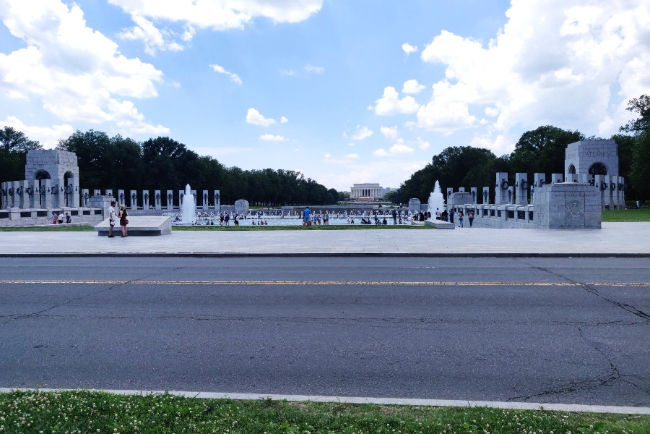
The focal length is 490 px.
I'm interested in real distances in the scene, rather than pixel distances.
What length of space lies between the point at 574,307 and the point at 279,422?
641 centimetres

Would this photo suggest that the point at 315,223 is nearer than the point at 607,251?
No

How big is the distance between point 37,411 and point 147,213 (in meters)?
64.9

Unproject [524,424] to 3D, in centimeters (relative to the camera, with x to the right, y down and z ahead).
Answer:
(160, 165, 391)

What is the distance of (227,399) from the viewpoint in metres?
4.49

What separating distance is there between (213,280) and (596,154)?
62776mm

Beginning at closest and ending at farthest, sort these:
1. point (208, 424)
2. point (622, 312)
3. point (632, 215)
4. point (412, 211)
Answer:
point (208, 424)
point (622, 312)
point (632, 215)
point (412, 211)

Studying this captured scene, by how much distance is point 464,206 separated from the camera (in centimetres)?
5206

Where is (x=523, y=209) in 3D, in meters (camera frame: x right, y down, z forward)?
(13.28, -0.51, 32.78)

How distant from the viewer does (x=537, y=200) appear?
2959 cm

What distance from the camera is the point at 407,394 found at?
4.83 metres

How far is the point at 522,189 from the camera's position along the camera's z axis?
53.7 m

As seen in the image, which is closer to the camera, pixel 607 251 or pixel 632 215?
pixel 607 251

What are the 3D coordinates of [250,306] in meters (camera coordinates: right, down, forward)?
(-1.31, 1.58, 8.69)

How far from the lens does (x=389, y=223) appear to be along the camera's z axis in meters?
53.4

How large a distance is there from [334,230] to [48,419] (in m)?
26.7

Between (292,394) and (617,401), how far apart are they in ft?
10.1

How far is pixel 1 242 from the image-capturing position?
2273 cm

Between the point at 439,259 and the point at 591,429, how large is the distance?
12.2 m

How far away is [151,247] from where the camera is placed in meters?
19.4

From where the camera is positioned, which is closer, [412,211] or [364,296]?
[364,296]

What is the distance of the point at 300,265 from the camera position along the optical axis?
1466 centimetres

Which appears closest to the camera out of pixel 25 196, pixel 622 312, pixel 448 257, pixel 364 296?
pixel 622 312
